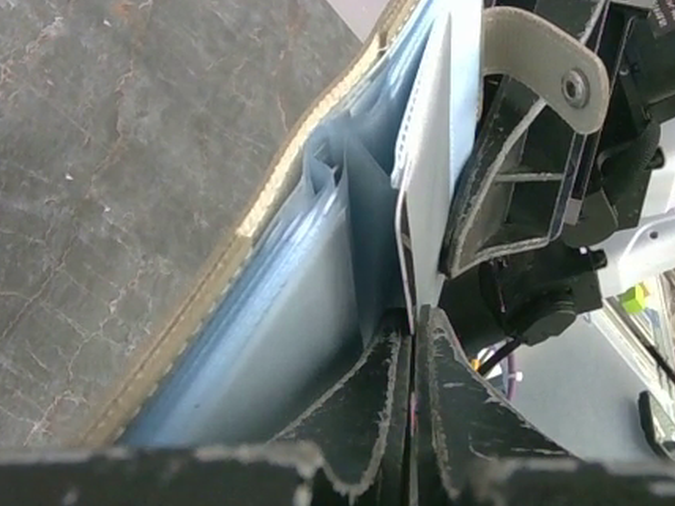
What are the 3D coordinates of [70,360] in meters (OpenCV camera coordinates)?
(-0.117, 0.047, 0.319)

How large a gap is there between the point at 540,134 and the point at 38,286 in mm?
232

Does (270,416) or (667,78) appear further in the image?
(667,78)

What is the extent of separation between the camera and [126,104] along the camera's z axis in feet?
1.352

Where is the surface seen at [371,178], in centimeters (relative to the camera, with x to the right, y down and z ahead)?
(0.7, -1.4, 13.3)

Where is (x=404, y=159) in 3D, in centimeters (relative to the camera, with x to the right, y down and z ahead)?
(1.4, -1.9, 13.5)

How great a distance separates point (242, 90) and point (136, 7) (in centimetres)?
8.7

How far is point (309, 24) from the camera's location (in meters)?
0.622

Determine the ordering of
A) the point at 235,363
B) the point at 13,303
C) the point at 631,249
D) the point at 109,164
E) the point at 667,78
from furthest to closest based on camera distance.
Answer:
the point at 631,249 → the point at 109,164 → the point at 13,303 → the point at 667,78 → the point at 235,363

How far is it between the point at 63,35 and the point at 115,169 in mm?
86

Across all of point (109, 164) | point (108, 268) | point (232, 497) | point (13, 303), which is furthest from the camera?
point (109, 164)

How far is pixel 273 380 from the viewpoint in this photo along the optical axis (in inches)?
4.90

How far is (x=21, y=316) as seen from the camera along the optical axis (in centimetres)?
31.2

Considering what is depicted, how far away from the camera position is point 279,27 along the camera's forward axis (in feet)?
1.908

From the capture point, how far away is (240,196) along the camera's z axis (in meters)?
0.450

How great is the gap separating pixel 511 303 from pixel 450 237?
29.7 cm

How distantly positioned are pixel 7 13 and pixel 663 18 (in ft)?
1.079

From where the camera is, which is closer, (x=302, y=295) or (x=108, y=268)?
(x=302, y=295)

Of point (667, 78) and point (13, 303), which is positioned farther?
point (13, 303)

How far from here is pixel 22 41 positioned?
14.85 inches

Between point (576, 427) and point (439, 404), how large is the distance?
0.635 metres

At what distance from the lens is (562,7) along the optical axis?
20.7 centimetres

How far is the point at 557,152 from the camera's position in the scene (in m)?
0.220
